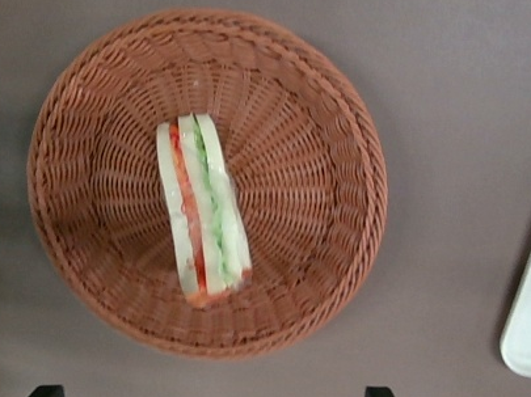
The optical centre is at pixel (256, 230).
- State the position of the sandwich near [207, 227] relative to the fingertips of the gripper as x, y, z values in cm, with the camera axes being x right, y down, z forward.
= [-2.3, -5.5, 20.5]
